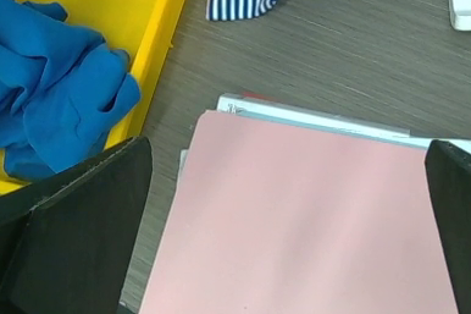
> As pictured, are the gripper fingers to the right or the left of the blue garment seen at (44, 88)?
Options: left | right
right
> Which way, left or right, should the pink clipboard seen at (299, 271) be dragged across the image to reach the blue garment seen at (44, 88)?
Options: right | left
left
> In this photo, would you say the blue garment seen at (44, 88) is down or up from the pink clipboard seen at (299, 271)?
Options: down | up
up
